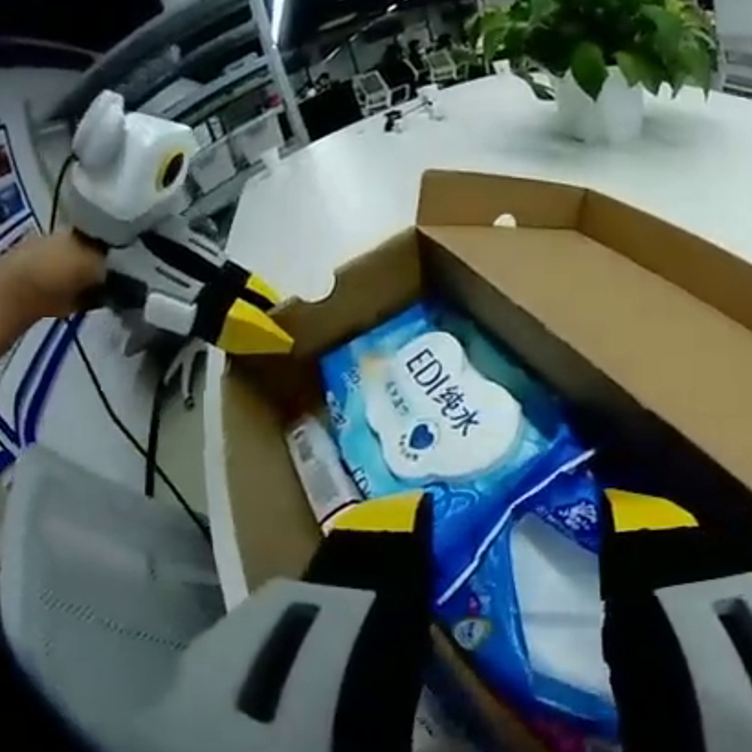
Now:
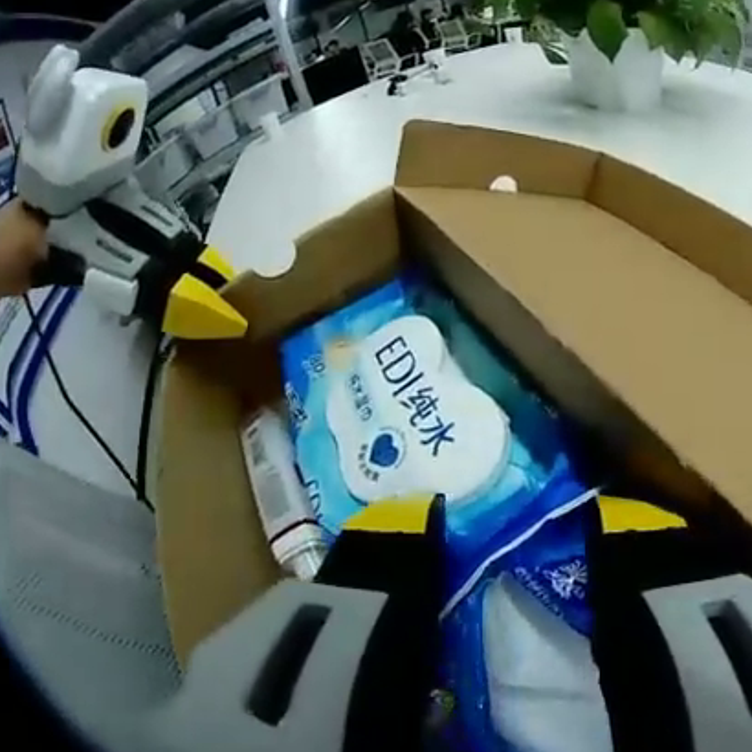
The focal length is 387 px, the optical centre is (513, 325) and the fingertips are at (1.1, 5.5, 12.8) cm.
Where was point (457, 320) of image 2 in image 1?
[475, 333]
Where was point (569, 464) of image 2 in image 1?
[570, 432]
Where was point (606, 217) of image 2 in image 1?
[594, 244]
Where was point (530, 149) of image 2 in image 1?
[526, 190]
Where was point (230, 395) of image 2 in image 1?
[274, 406]
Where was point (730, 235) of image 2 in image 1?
[700, 256]
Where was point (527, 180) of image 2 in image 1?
[524, 216]
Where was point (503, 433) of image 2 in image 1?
[517, 417]
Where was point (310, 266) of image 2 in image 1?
[347, 293]
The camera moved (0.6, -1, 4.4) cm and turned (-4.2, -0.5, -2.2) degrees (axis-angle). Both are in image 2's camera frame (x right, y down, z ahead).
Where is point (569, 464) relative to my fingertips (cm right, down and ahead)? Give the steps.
Same point in image 1: (570, 432)
Lens distortion: small
Without the rotation = (570, 432) rotated by (4.2, 0.5, 2.2) degrees = (569, 404)
Parallax in y = 404 - 464 = -60 px
Pixels from centre = 404 - 325 = 79 px
Depth = (focal length * move down - pixels from centre * move ahead) / parallax = (387 * (-1) - 79 * 4.4) / (-60) = (-387 - 347.6) / (-60) = -734.6 / (-60) = 12.2 cm
Right of the camera ≈ 1.9 cm
Down from the camera ≈ 4.6 cm
From the fingertips = (right, down, depth) - fingertips = (1.9, 4.6, 12.2) - (1.1, 5.5, 12.8) = (0.8, -0.9, -0.6) cm
Between the fingers? yes
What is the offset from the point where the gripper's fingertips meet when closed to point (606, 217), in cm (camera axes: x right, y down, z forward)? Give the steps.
Same point in image 1: (594, 244)
Lens distortion: small
Without the rotation = (594, 244) rotated by (4.2, 0.5, 2.2) degrees = (603, 217)
Parallax in x = 603 - 606 = -3 px, too small to triangulate
Estimated depth ≈ 25.0 cm
Right of the camera ≈ 6.3 cm
Down from the camera ≈ -7.3 cm
From the fingertips = (right, down, depth) - fingertips = (6.3, -7.3, 25.0) - (1.1, 5.5, 12.8) = (5.2, -12.8, 12.2) cm
Between the fingers? no
